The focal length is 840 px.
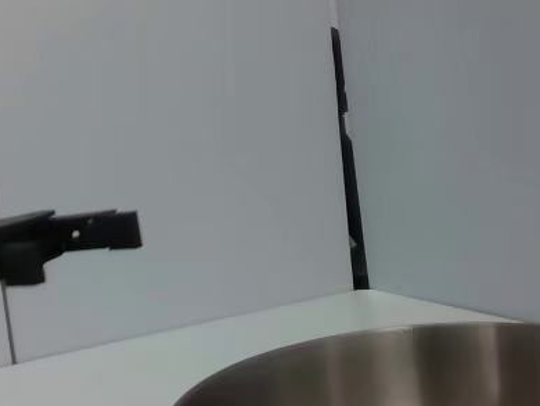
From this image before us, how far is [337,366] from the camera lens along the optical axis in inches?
17.75

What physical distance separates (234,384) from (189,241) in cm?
49.2

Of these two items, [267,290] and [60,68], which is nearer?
[60,68]

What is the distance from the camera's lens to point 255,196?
94.2 cm

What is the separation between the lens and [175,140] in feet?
2.932

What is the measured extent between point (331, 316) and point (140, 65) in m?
0.332

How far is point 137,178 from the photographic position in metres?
0.876

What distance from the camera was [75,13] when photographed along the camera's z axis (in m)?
0.834

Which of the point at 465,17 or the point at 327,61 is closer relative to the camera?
the point at 465,17

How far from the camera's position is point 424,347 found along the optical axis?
17.75 inches

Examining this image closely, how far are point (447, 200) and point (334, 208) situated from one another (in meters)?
0.169

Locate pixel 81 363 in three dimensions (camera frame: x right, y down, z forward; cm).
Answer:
(-18.4, 15.6, 80.5)

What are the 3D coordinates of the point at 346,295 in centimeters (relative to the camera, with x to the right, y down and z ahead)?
(9.0, 10.9, 98.6)

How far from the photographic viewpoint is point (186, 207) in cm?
90.5

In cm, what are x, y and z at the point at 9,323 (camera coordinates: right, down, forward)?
(-26.0, 12.0, 82.3)

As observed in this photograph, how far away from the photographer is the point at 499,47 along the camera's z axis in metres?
0.764

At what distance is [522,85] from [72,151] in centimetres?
43.2

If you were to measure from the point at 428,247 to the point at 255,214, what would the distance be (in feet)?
0.631

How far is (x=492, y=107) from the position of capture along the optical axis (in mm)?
783

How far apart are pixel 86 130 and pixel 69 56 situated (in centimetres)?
7.6
